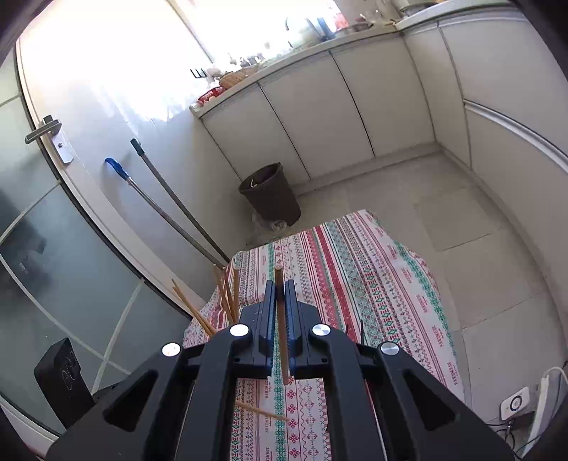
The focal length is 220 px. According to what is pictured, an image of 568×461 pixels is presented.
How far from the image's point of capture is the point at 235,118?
106.2 cm

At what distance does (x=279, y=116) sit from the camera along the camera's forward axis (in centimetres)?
102.7

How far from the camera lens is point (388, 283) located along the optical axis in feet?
1.244

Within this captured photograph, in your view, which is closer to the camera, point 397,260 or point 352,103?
point 397,260

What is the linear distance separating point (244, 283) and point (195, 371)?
1.742ft

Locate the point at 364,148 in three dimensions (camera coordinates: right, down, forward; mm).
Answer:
(459, -470, 1068)

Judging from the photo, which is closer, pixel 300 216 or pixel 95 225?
pixel 95 225

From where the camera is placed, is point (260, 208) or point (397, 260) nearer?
point (397, 260)

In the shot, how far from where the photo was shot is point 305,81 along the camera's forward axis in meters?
0.879

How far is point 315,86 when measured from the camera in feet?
2.915

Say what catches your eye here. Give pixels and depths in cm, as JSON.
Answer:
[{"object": "brown bin", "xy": [272, 195], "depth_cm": 104.8}]

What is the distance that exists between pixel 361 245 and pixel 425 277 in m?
0.172

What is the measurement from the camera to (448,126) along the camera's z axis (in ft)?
2.288

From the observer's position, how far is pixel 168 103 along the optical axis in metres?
0.872

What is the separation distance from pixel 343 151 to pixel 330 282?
0.899 meters

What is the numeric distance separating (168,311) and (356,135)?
1.151m

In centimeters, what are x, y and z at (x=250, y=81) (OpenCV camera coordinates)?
(-14.8, -77.4, 90.2)

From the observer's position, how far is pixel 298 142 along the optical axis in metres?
1.111
